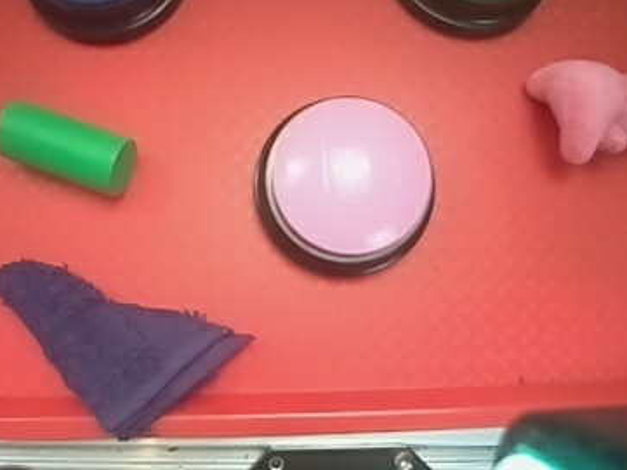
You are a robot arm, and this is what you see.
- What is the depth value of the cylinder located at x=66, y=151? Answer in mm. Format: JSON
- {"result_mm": 271}
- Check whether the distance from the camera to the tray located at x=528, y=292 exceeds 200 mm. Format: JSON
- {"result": true}
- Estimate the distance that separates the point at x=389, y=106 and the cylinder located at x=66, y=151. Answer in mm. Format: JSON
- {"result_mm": 165}
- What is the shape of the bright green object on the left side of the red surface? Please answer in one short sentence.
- The bright green object is a cylinder.
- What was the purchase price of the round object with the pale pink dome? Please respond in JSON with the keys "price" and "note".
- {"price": null, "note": "The purchase price cannot be determined from the photo."}
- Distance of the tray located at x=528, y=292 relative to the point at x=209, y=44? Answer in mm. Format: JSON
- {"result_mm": 212}
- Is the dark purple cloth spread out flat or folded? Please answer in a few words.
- It is folded.
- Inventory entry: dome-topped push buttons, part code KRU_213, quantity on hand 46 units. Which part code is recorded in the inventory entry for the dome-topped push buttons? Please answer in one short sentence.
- The recorded part code is KRU_213.
